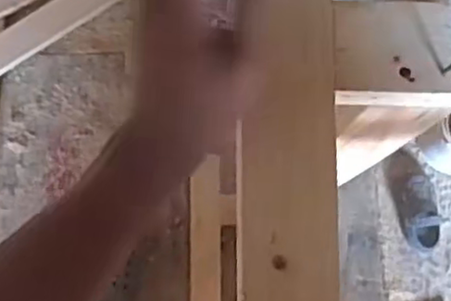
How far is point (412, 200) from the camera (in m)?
1.50
